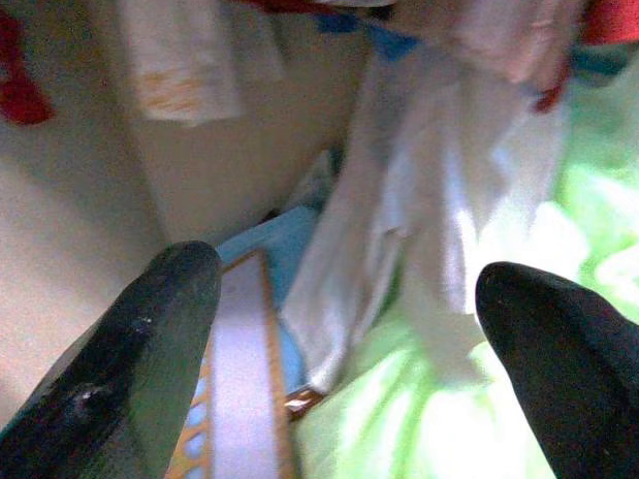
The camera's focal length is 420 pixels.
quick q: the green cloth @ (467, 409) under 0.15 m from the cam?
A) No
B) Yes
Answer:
A) No
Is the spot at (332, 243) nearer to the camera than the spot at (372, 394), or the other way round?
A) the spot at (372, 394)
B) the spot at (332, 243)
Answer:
A) the spot at (372, 394)
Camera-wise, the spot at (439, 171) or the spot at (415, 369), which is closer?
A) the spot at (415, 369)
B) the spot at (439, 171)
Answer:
B) the spot at (439, 171)
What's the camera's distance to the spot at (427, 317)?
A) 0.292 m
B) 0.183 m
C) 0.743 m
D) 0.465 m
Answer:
A) 0.292 m
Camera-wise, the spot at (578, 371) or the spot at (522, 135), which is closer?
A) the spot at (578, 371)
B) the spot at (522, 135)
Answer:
A) the spot at (578, 371)
